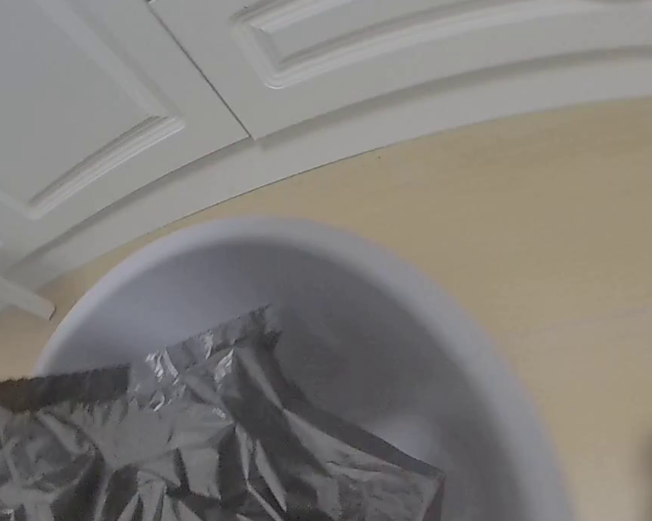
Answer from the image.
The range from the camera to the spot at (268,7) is 32.5 cm.
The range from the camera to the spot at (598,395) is 25.1 cm.
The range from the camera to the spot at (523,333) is 30.2 cm.
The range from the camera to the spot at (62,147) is 42.6 cm.
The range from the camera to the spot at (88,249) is 60.7 cm.
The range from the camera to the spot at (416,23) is 33.7 cm.
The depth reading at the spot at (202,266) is 15.1 cm.
